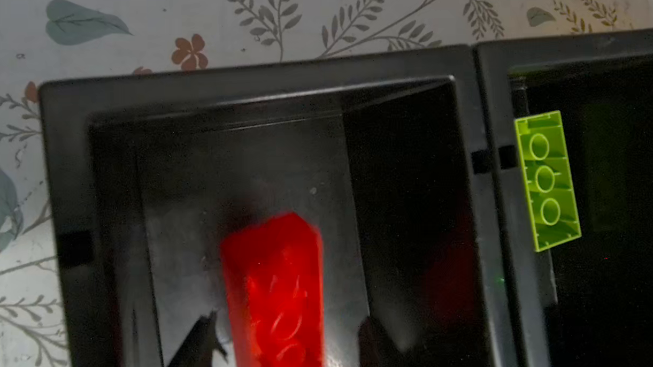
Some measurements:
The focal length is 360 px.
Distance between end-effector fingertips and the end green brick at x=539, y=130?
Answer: About 17.0 cm straight-line.
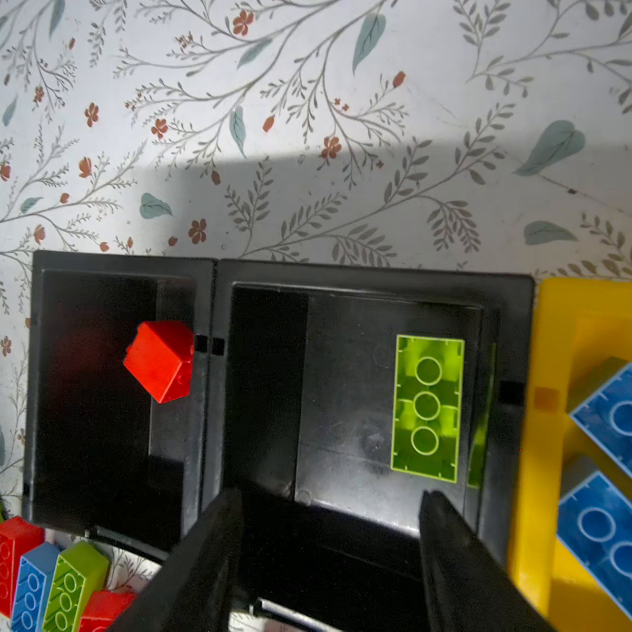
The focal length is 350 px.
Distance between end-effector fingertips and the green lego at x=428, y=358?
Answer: About 9.4 cm straight-line.
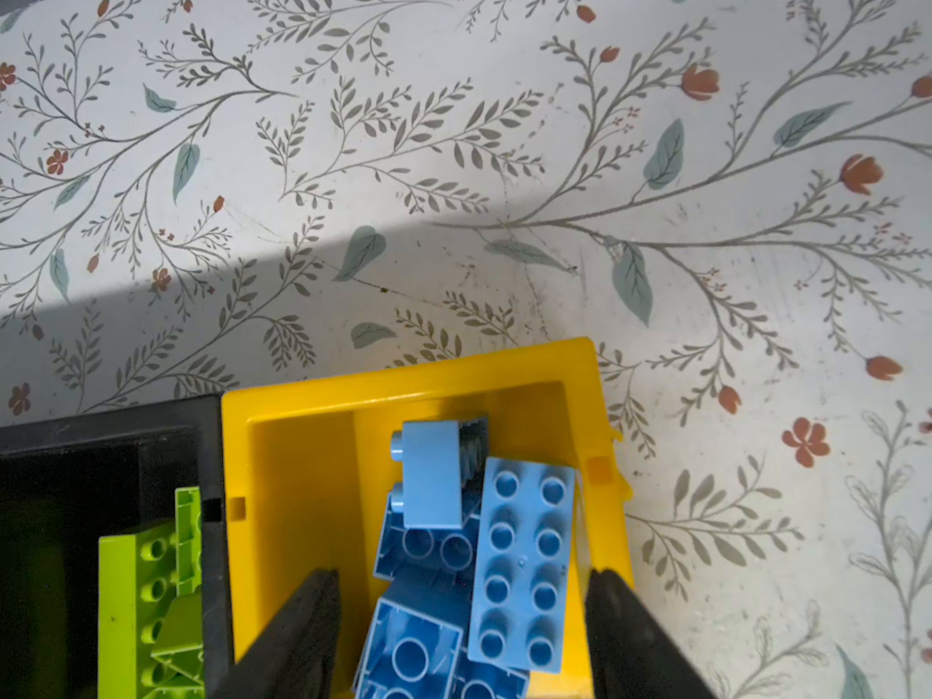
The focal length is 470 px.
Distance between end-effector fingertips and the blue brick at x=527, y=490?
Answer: About 7.4 cm straight-line.
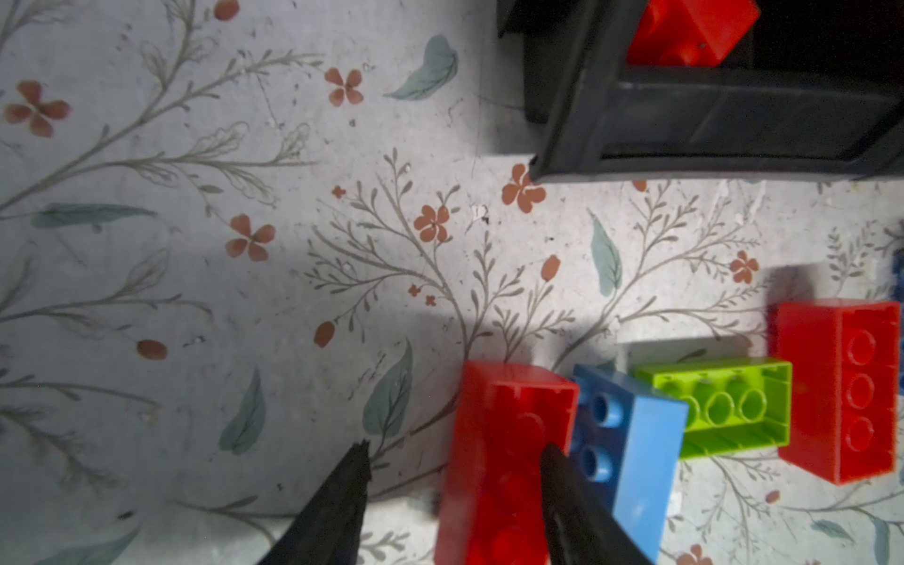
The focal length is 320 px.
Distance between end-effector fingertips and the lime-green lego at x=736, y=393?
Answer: About 11.8 cm straight-line.
